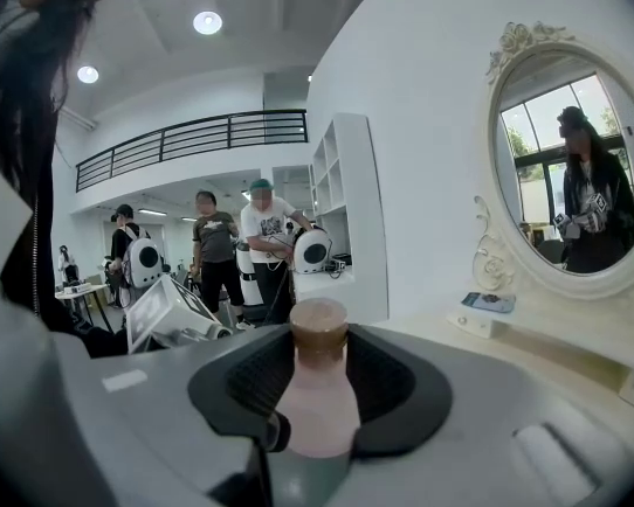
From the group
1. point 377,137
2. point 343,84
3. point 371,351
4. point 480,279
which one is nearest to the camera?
point 371,351

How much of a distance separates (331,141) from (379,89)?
51.5 cm

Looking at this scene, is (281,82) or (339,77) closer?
(339,77)

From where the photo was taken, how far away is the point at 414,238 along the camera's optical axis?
0.815 meters

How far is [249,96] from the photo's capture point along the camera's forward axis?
2853 mm

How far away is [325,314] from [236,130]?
3.886 meters

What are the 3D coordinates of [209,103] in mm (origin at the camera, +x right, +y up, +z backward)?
(-2364, 3183, -2691)

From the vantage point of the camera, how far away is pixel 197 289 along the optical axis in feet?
6.894

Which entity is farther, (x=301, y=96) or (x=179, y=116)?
(x=301, y=96)

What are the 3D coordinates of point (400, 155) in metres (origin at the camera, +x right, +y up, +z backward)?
(0.437, 0.502, -0.782)

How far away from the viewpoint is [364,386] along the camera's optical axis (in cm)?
8.7

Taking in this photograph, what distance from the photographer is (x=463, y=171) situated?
0.454 m

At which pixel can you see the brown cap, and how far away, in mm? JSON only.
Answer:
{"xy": [318, 321], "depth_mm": 100}

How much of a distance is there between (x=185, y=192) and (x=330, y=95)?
3.637 m

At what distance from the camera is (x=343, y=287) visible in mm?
1109

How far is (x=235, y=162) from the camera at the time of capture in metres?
2.737

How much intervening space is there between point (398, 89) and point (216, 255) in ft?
6.580

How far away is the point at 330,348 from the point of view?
10.1 cm
